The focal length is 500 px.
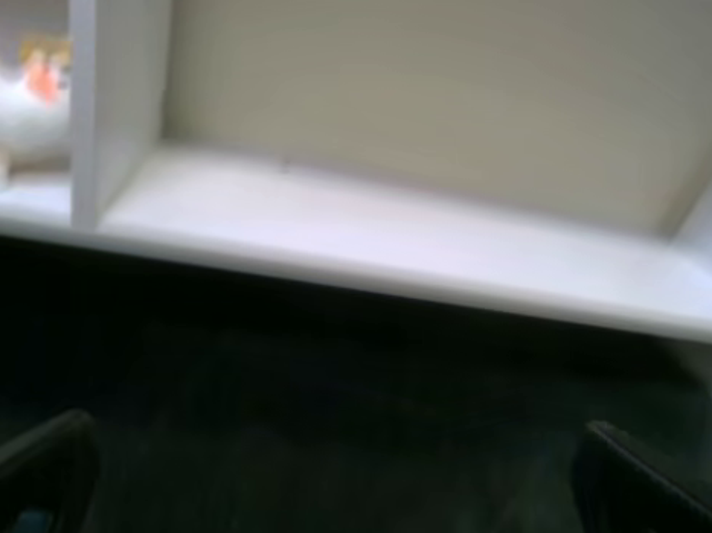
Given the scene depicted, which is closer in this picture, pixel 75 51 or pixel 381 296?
pixel 75 51

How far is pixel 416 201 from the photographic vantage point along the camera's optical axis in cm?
45.4

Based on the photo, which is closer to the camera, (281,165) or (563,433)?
(563,433)

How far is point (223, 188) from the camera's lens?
14.84 inches

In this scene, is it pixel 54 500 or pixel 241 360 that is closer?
pixel 54 500

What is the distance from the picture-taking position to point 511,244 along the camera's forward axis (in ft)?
1.378

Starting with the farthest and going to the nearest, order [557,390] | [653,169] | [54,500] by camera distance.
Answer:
[653,169]
[557,390]
[54,500]

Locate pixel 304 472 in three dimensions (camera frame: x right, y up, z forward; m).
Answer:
(-0.030, -0.118, 0.282)

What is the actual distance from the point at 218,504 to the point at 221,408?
6.8 cm

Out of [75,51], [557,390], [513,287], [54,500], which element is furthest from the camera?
[557,390]

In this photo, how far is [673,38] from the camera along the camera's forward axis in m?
0.477

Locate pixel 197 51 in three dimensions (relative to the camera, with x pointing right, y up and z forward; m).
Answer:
(-0.139, 0.188, 0.431)

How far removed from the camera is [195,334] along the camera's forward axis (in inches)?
14.45

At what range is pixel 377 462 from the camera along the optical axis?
0.302 meters

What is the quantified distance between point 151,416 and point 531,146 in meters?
0.427

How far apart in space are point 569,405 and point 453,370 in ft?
0.316

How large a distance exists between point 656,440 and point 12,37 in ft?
2.004

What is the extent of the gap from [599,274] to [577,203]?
163 millimetres

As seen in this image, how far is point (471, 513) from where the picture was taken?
286 mm

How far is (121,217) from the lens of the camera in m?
0.299

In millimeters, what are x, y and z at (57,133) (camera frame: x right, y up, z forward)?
(-184, 82, 299)

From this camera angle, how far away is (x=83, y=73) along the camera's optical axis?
0.254 m

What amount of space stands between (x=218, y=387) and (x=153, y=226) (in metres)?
0.112
